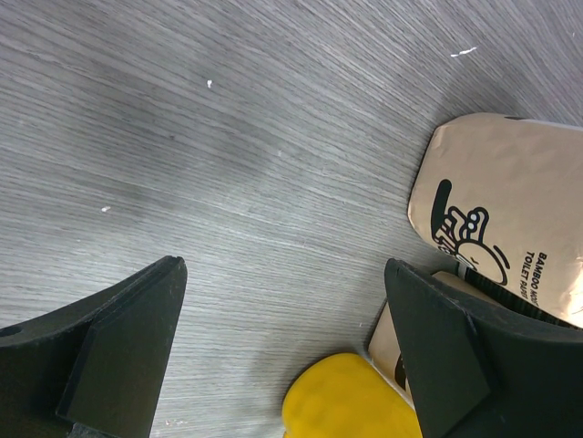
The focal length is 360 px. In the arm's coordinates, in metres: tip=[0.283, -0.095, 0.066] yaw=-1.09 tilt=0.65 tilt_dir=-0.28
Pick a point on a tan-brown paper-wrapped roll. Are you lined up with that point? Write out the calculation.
Tan-brown paper-wrapped roll: at (496, 195)
Where the gripper would land if lowered straight down: (239, 218)
Error right in the image ≈ 0.124 m
Error up in the image ≈ 0.013 m
Image right, in the arm's axes = (cos(yaw), sin(yaw)) = (cos(-1.09), sin(-1.09)) = (0.462, -0.887)
Image up, in the arm's axes = (-sin(yaw), cos(yaw)) = (0.887, 0.462)
Move = error right · image right + error up · image up = 0.124 · (0.462, -0.887) + 0.013 · (0.887, 0.462) = (0.069, -0.104) m
Goal = tip + move = (0.283, -0.095) + (0.069, -0.104) = (0.352, -0.199) m
Distance to move = √(0.069² + (-0.104)²) = 0.125 m
Lined up (within 0.02 m)? 0.125 ≥ 0.02, so no
